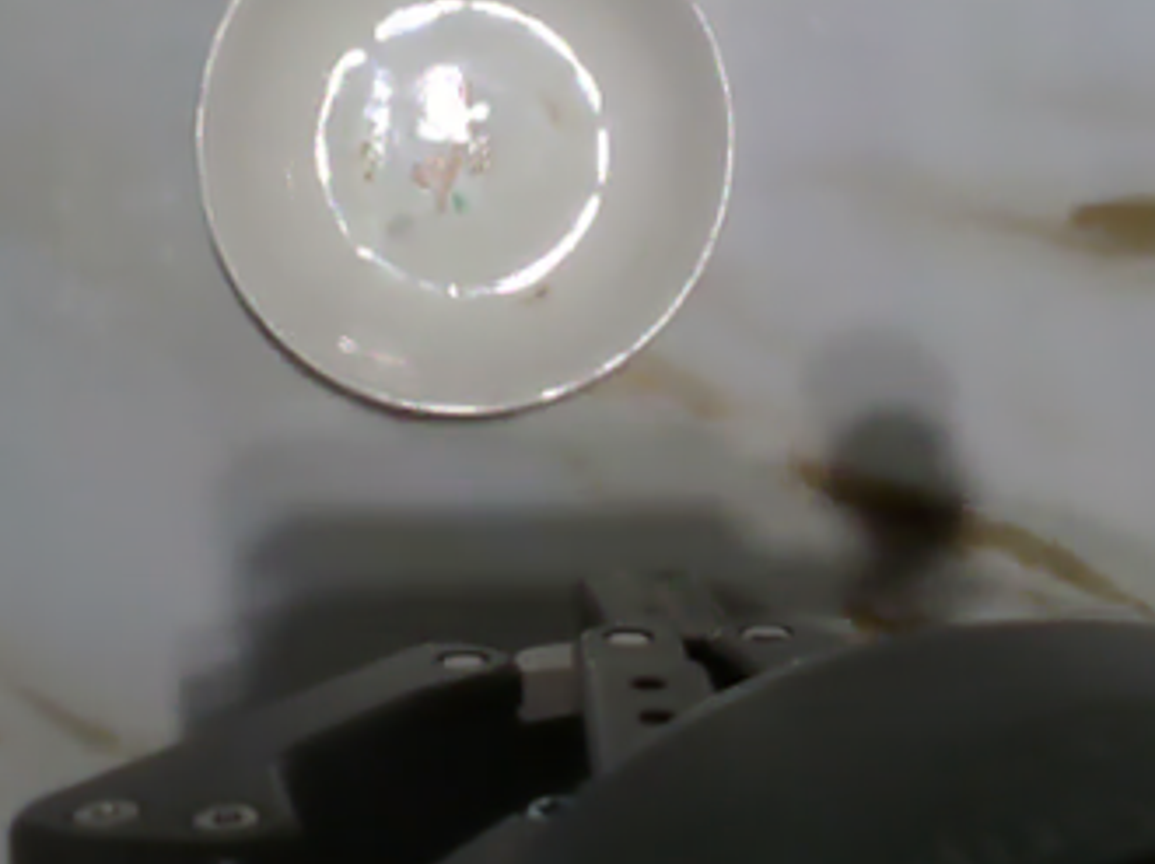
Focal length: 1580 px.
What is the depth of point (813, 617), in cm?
31.3
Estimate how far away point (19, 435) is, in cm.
31.3
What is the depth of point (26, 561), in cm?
31.2
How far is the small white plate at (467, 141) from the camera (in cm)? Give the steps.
Actual size: about 10.2 cm
Edge pixels: (197, 141), (729, 141)
Apparent size = 729 - 197 = 532 px
Depth = focal length * actual size / apparent size = 1580 * 10.2 / 532 = 30.3 cm
